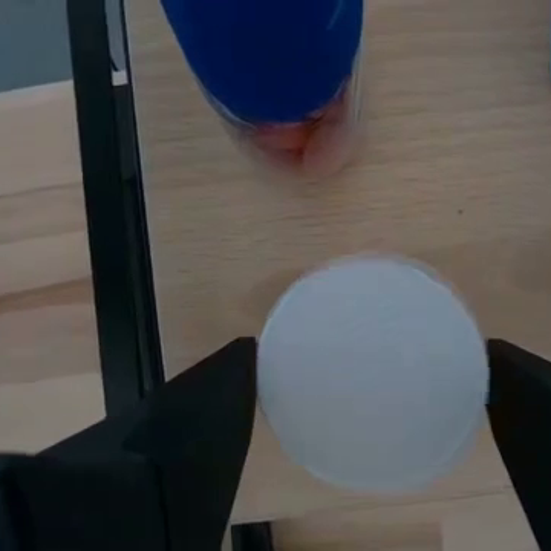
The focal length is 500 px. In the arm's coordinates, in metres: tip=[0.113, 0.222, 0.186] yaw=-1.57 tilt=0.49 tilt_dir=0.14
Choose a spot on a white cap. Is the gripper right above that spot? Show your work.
White cap: pixel (371, 349)
Where the gripper would land: (378, 366)
Offset right in the image ≈ -0.001 m
Offset up in the image ≈ 0.004 m
Image right, in the arm's axes = (cos(yaw), sin(yaw)) = (cos(-1.57), sin(-1.57)) = (0.001, -1.000)
Image up, in the arm's axes = (-sin(yaw), cos(yaw)) = (1.000, 0.001)
Move = offset right × image right + offset up × image up = -0.001 × (0.001, -1.000) + 0.004 × (1.000, 0.001) = (0.004, 0.001) m
New position = tip + move = (0.113, 0.222) + (0.004, 0.001) = (0.117, 0.223) m
Distance to move = √(0.004² + 0.001²) = 0.004 m
Lined up (within 0.02 m)? 0.004 < 0.02, so yes
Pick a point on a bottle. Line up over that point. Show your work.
Bottle: pixel (270, 48)
Where the gripper would land: (378, 366)
Offset right in the image ≈ -0.018 m
Offset up in the image ≈ 0.056 m
Image right, in the arm's axes = (cos(yaw), sin(yaw)) = (cos(-1.57), sin(-1.57)) = (0.001, -1.000)
Image up, in the arm's axes = (-sin(yaw), cos(yaw)) = (1.000, 0.001)
Move = offset right × image right + offset up × image up = -0.018 × (0.001, -1.000) + 0.056 × (1.000, 0.001) = (0.056, 0.018) m
New position = tip + move = (0.113, 0.222) + (0.056, 0.018) = (0.169, 0.240) m
Distance to move = √(0.056² + 0.018²) = 0.059 m
Lined up already (within 0.02 m)? 0.059 ≥ 0.02, so no
